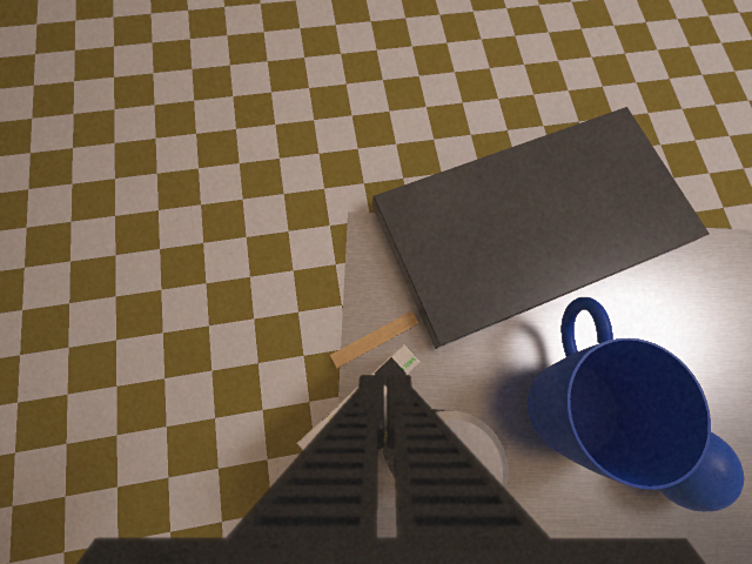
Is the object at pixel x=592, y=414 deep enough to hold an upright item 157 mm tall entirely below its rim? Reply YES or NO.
NO
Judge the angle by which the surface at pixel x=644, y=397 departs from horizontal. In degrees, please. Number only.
83
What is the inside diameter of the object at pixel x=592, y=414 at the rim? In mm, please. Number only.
84
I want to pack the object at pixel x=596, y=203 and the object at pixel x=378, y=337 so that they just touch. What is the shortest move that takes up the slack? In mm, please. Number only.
4
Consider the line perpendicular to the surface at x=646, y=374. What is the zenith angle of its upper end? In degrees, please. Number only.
85
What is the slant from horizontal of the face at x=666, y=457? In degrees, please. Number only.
86
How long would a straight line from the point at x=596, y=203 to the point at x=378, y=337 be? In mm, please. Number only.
218
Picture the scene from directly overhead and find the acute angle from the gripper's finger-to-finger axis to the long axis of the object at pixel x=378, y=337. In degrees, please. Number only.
29
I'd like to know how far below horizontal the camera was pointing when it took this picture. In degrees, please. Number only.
74
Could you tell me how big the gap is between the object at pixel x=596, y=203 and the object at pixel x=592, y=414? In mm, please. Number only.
15
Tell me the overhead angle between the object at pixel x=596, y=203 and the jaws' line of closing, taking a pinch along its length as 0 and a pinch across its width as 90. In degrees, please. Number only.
22
